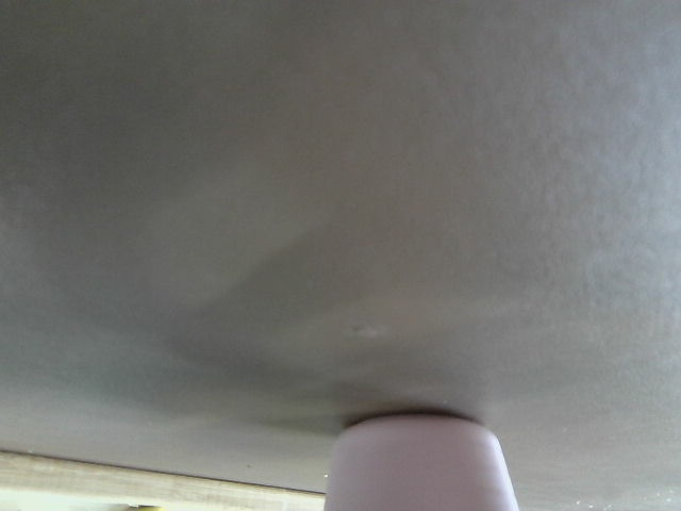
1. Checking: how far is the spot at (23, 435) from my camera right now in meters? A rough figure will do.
0.21 m
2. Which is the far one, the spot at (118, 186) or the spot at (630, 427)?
the spot at (630, 427)
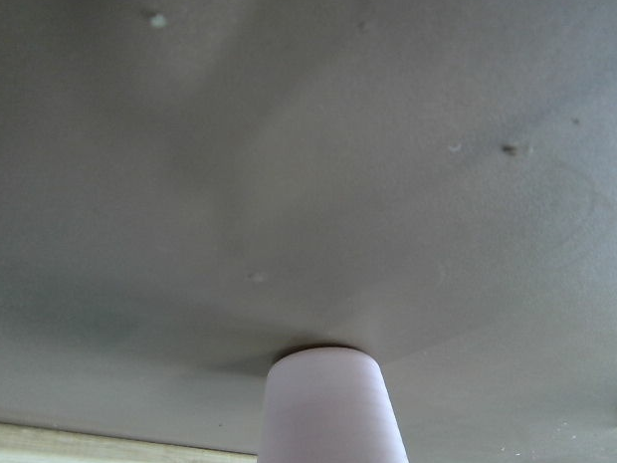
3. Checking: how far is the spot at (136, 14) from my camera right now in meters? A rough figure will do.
0.09 m
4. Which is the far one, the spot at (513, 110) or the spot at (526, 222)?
the spot at (526, 222)
